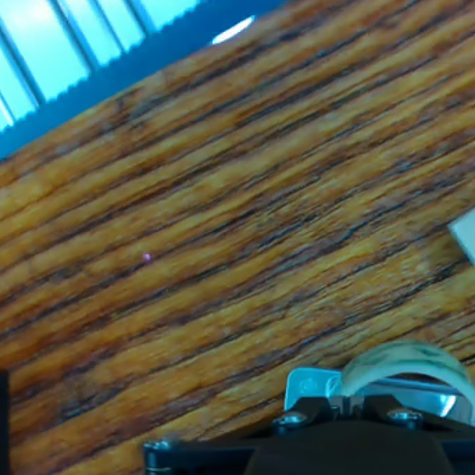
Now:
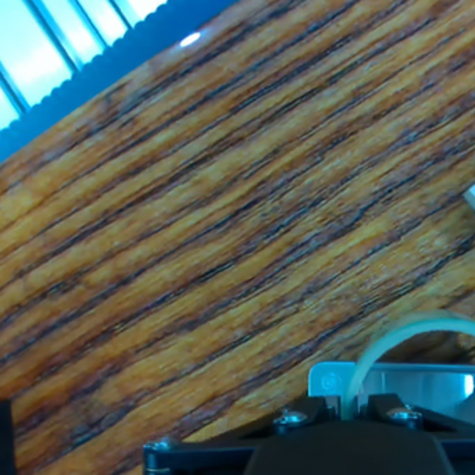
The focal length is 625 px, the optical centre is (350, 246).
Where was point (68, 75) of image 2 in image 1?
[85, 75]
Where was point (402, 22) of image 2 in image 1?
[406, 57]
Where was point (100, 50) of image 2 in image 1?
[117, 55]
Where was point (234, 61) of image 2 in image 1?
[244, 77]
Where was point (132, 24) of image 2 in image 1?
[149, 33]
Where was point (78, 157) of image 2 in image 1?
[89, 154]
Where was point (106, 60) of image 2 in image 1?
[122, 64]
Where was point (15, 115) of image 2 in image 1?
[32, 108]
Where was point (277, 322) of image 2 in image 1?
[263, 326]
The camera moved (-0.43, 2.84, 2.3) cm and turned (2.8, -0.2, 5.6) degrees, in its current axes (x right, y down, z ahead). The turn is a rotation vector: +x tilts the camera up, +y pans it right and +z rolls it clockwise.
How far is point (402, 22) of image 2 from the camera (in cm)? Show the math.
Match in image 1: (406, 57)
Lens distortion: small
Corrected for the turn = (406, 57) rotated by (-2.8, 0.2, -5.6) degrees = (390, 85)
Disparity in y = 85 - 22 = 63 px
Pixels from centre = 85 - 246 = -161 px
Depth = (focal length * move down - pixels from centre * move ahead) / disparity = (625 * 2.84 - (-161) * 2.3) / 63 = (1775 - (-370.3)) / 63 = 2145.3 / 63 = 34.1 cm
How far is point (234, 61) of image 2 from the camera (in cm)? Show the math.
Match in image 1: (244, 77)
Lens distortion: small
Corrected for the turn = (244, 77) rotated by (-2.8, 0.2, -5.6) degrees = (233, 120)
Disparity in y = 120 - 61 = 59 px
Pixels from centre = 120 - 246 = -126 px
Depth = (focal length * move down - pixels from centre * move ahead) / disparity = (625 * 2.84 - (-126) * 2.3) / 59 = (1775 - (-289.8)) / 59 = 2064.8 / 59 = 35.0 cm
